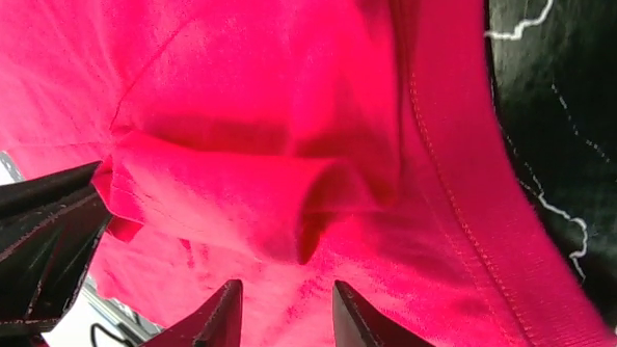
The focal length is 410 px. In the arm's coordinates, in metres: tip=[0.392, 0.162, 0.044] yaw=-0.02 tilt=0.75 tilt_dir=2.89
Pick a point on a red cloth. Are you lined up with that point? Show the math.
Red cloth: pixel (294, 136)
Going straight down, the gripper lands at: (339, 243)
Gap right in the picture ≈ -0.020 m
Gap up in the picture ≈ 0.044 m
Picture right, in the arm's axes = (cos(yaw), sin(yaw)) = (cos(-0.02), sin(-0.02)) = (1.000, -0.020)
Picture up, in the arm's axes = (-sin(yaw), cos(yaw)) = (0.020, 1.000)
Move = gap right × picture right + gap up × picture up = -0.020 × (1.000, -0.020) + 0.044 × (0.020, 1.000) = (-0.019, 0.044) m
New position = tip + move = (0.392, 0.162) + (-0.019, 0.044) = (0.373, 0.206) m
Distance to move = √((-0.019)² + 0.044²) = 0.048 m
Lined up (within 0.02 m)? 0.048 ≥ 0.02, so no
